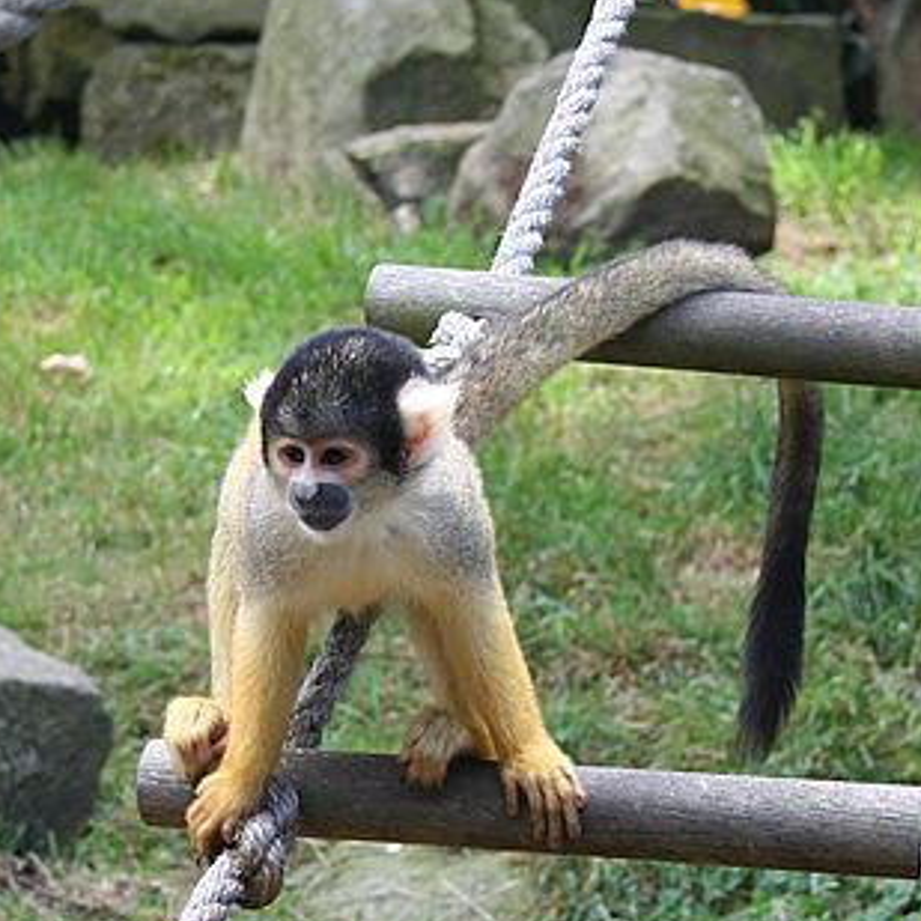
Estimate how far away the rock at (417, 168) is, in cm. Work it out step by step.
Edge pixels: (343, 150), (470, 150)
Real size ≈ 33.6 cm
Size in pixels = 470 - 343 = 127 px
Focal length ≈ 2960 px
Depth = focal length · real size / size in pixels = 2960 · 33.6 / 127 = 783.1 cm
